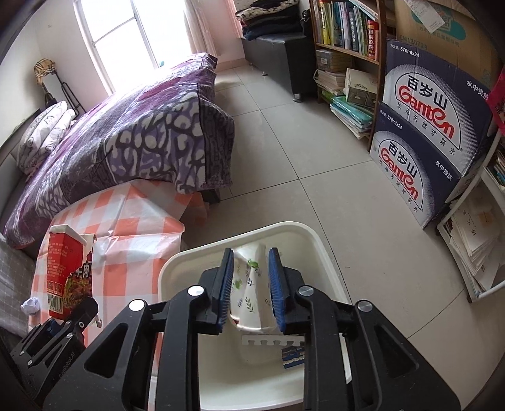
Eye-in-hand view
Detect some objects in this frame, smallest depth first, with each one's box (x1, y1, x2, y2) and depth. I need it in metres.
purple patterned bedspread: [4, 53, 234, 248], 0.389 m
black leather bench: [242, 33, 317, 102], 0.755 m

